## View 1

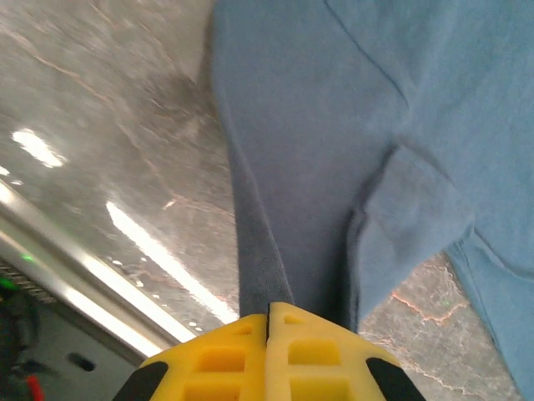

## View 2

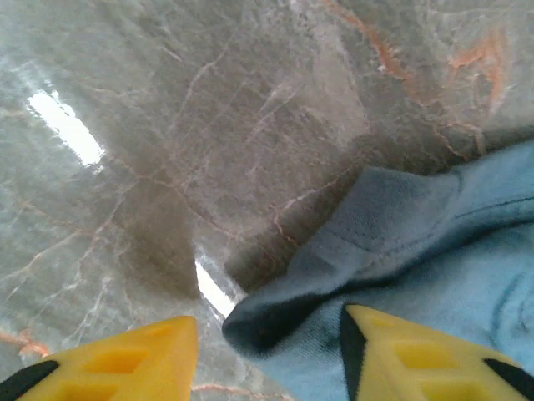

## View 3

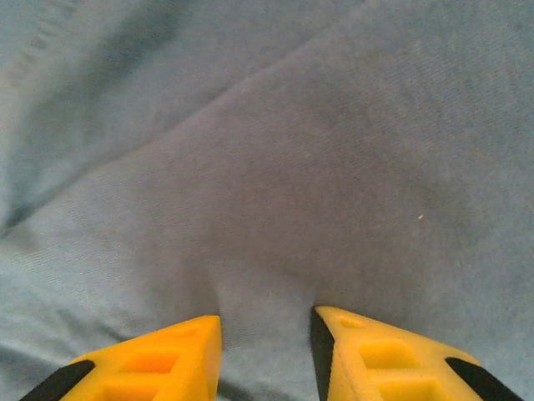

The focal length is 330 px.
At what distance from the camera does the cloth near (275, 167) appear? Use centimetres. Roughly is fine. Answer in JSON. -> {"result_cm": 8}
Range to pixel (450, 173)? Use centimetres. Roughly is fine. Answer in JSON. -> {"result_cm": 7}
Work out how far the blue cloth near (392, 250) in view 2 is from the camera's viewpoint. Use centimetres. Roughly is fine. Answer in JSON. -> {"result_cm": 8}
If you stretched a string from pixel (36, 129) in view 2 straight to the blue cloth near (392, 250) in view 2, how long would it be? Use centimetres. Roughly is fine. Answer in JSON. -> {"result_cm": 9}
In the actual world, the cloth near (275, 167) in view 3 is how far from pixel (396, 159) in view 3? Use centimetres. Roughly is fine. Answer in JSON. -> {"result_cm": 3}
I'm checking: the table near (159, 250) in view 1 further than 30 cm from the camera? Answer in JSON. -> {"result": false}
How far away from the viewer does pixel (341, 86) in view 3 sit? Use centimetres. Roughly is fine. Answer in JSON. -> {"result_cm": 7}
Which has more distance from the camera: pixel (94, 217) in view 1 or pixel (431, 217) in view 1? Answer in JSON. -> {"result": "pixel (431, 217) in view 1"}
